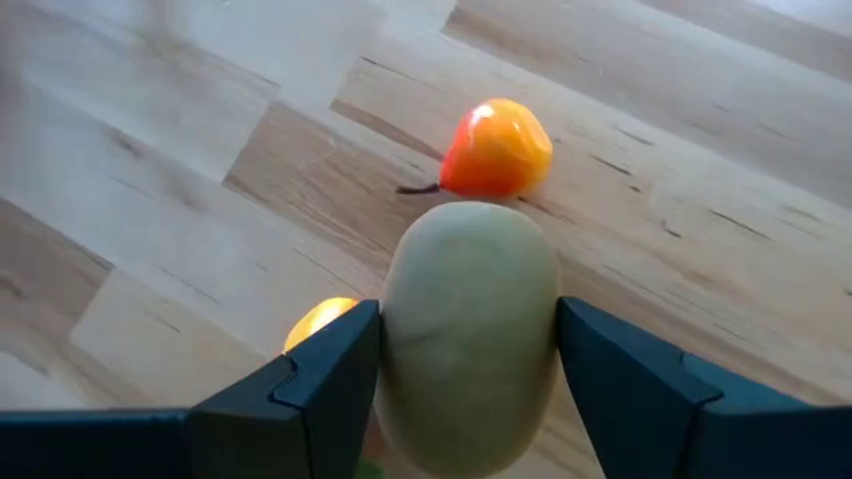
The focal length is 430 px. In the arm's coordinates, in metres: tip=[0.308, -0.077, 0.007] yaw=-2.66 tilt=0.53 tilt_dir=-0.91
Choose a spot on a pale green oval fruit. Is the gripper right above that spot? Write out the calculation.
Pale green oval fruit: pixel (471, 284)
Spot straight below the gripper: (476, 311)
Error right in the picture ≈ -0.001 m
Error up in the picture ≈ 0.007 m
Picture right, in the arm's axes = (cos(yaw), sin(yaw)) = (cos(-2.66), sin(-2.66)) = (-0.886, -0.463)
Picture up, in the arm's axes = (-sin(yaw), cos(yaw)) = (0.463, -0.886)
Move = error right × picture right + error up × picture up = -0.001 × (-0.886, -0.463) + 0.007 × (0.463, -0.886) = (0.004, -0.006) m
Target = tip + move = (0.308, -0.077) + (0.004, -0.006) = (0.312, -0.083) m
Distance to move = √(0.004² + (-0.006)²) = 0.007 m
Lined up (within 0.02 m)? 0.007 < 0.02, so yes
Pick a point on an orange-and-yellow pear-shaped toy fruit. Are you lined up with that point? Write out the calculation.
Orange-and-yellow pear-shaped toy fruit: pixel (498, 157)
Spot straight below the gripper: (476, 311)
Error right in the picture ≈ 0.007 m
Error up in the picture ≈ 0.043 m
Picture right, in the arm's axes = (cos(yaw), sin(yaw)) = (cos(-2.66), sin(-2.66)) = (-0.886, -0.463)
Picture up, in the arm's axes = (-sin(yaw), cos(yaw)) = (0.463, -0.886)
Move = error right × picture right + error up × picture up = 0.007 × (-0.886, -0.463) + 0.043 × (0.463, -0.886) = (0.014, -0.041) m
Target = tip + move = (0.308, -0.077) + (0.014, -0.041) = (0.322, -0.118) m
Distance to move = √(0.014² + (-0.041)²) = 0.043 m
Lined up (within 0.02 m)? 0.043 ≥ 0.02, so no
